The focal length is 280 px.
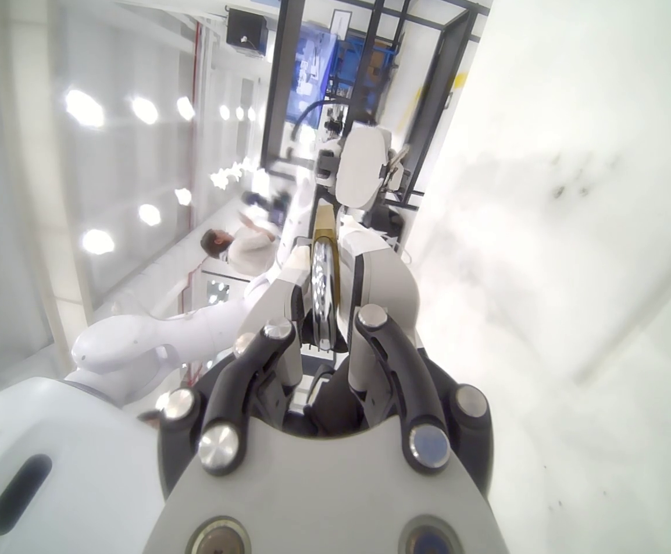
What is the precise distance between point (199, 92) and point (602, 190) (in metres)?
5.52

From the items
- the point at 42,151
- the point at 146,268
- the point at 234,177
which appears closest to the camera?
the point at 42,151

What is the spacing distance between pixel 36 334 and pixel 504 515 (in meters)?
5.14

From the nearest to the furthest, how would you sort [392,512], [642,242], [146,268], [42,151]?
[392,512] < [642,242] < [42,151] < [146,268]

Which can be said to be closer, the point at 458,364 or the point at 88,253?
the point at 458,364

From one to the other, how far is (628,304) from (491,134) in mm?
260

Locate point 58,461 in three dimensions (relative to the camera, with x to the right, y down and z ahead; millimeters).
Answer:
(-263, 176, 252)

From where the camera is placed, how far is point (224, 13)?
2698 millimetres

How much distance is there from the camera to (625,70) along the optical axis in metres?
0.17

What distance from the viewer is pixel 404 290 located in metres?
0.10

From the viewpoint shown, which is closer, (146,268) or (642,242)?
(642,242)

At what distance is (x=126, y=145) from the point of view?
357.1 centimetres

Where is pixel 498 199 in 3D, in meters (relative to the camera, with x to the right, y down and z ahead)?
(0.181, -0.086, 0.302)

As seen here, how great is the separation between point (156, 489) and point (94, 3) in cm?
452.9

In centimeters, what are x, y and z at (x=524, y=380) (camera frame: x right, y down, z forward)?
(15.6, 8.5, 23.1)

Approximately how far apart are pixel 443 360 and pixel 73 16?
14.579 feet

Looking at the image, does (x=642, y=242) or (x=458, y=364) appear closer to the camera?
(x=642, y=242)

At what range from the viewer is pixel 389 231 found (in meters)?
2.02

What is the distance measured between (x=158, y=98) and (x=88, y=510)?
16.648 ft

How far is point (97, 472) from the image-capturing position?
0.26 meters

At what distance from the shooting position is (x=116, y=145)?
343.4cm

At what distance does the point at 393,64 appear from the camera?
262.6 centimetres

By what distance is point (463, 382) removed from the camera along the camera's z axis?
1.017 feet
